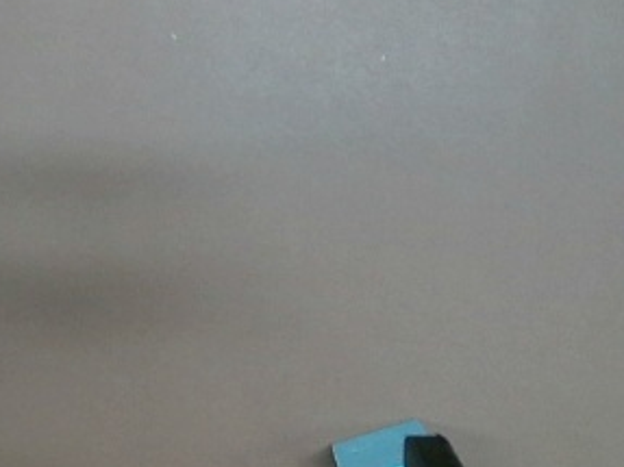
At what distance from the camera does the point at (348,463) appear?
about 57.1cm

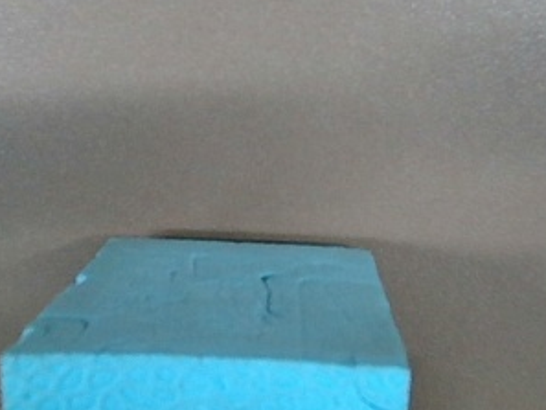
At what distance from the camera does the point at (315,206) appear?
about 17.0cm

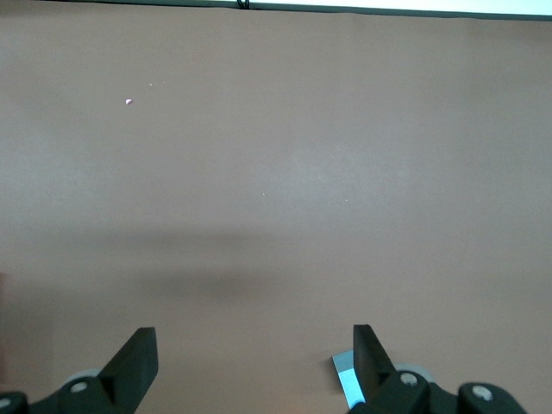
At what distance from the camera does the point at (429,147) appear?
about 55.0cm

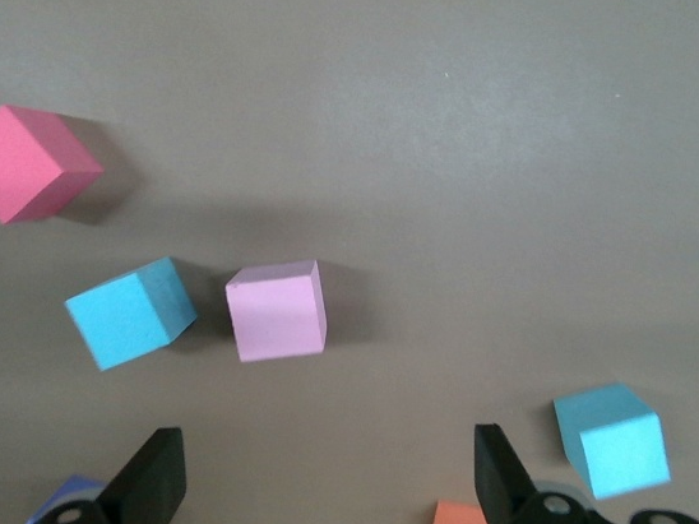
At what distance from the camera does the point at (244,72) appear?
about 38.5cm

